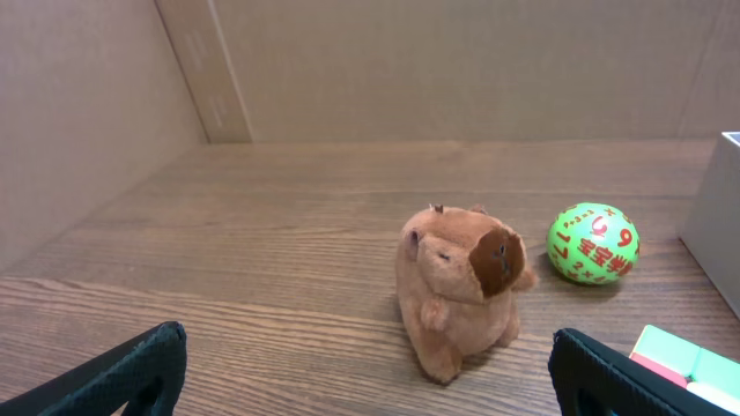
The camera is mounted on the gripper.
### Can you see whether the brown plush animal seen at (464, 272) or the green ball seen at (592, 236) is farther from the camera?
Options: the brown plush animal | the green ball
the green ball

### open gripper how much for the brown plush animal seen at (464, 272)?
Options: 4.1 cm | 8.7 cm | 2.0 cm
8.7 cm

